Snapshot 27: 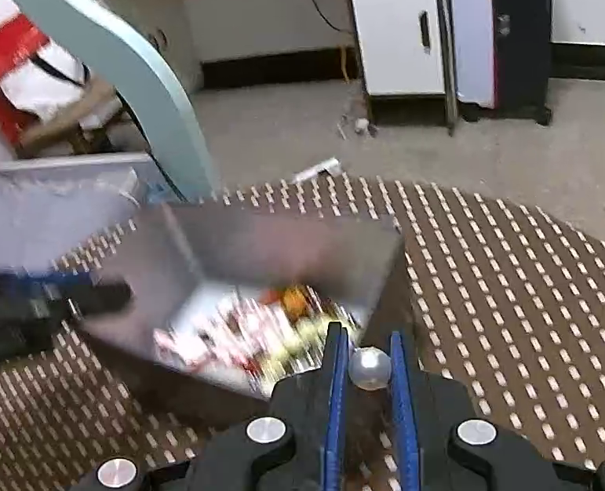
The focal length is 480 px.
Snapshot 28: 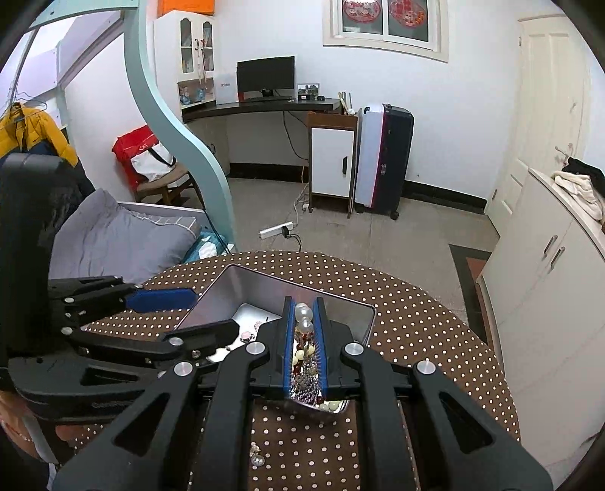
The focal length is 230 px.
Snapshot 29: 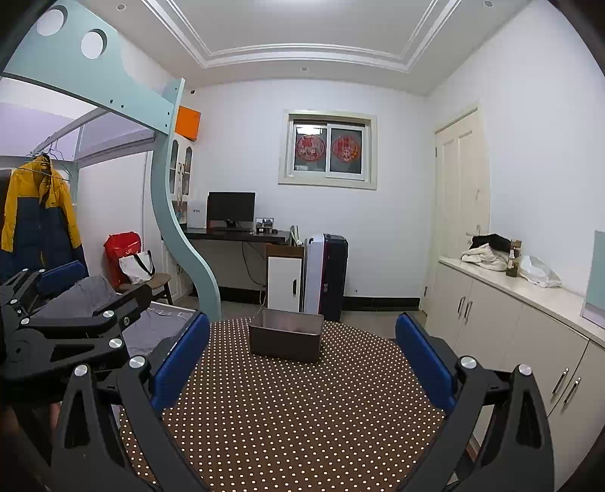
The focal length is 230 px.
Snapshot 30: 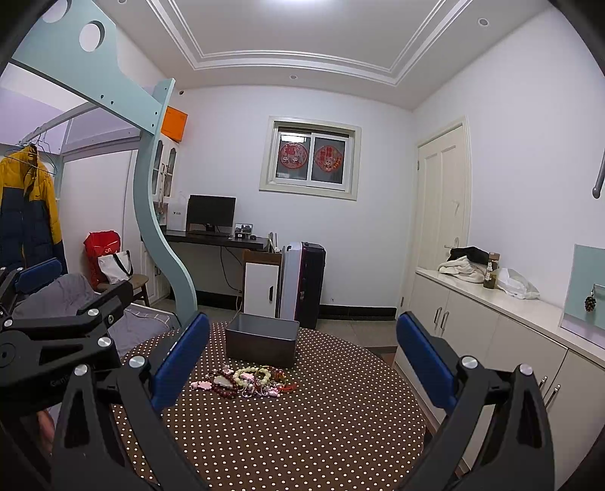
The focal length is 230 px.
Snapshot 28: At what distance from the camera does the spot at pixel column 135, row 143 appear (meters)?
1.22 metres
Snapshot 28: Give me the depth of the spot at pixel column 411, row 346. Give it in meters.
0.21 metres
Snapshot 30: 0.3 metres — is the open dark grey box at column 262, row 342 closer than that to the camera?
no
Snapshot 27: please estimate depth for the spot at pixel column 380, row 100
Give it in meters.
1.74 metres
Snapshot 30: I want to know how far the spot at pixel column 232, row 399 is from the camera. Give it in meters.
0.31 metres
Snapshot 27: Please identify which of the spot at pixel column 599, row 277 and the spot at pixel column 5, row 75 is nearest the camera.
the spot at pixel column 599, row 277
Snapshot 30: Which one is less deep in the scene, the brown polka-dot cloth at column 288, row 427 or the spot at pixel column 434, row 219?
the brown polka-dot cloth at column 288, row 427
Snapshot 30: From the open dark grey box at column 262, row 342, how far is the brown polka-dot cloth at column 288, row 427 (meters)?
0.18 metres
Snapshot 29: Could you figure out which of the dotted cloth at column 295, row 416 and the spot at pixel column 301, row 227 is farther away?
the spot at pixel column 301, row 227
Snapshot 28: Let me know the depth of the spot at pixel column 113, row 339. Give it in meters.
0.07 metres
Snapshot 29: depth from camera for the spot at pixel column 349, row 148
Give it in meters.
2.35 metres
